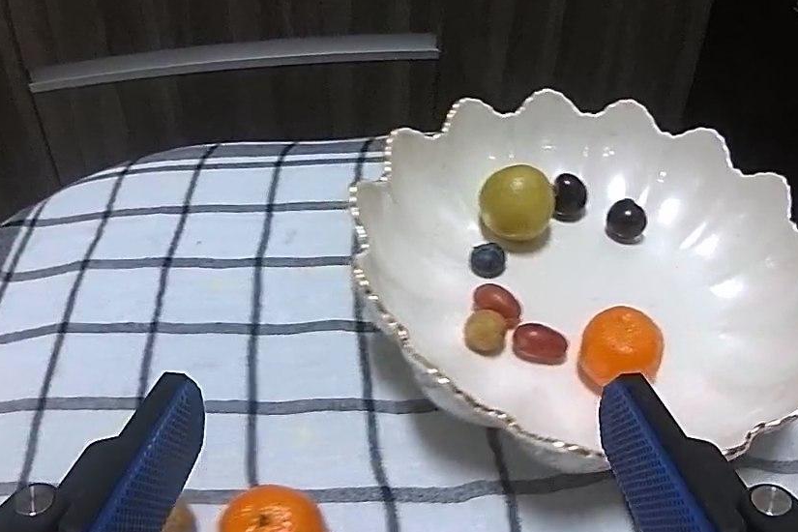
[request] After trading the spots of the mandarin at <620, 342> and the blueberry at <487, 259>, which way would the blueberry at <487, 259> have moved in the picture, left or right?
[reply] right
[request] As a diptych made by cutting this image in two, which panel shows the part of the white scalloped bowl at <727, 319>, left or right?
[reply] right
